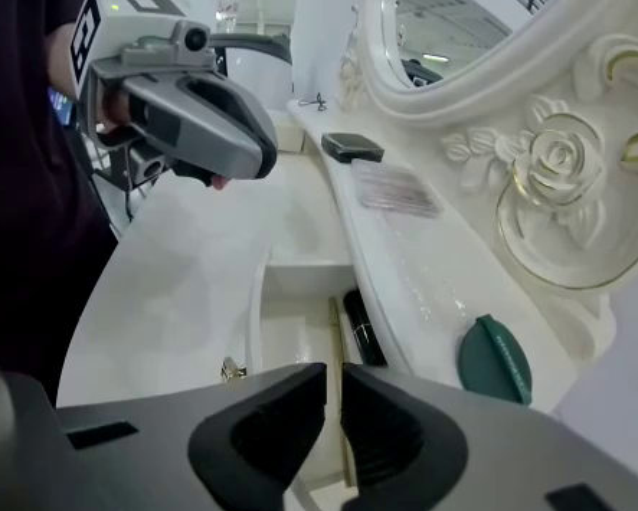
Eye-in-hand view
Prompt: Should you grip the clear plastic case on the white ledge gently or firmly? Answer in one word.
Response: Gently

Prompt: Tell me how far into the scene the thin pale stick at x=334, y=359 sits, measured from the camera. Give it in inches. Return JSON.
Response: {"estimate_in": 7.1}

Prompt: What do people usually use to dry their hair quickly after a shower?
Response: A hair dryer

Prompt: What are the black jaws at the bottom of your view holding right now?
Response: Nothing

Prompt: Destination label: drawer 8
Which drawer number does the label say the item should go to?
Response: The item should go to drawer 8.

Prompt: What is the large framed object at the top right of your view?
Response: A mirror

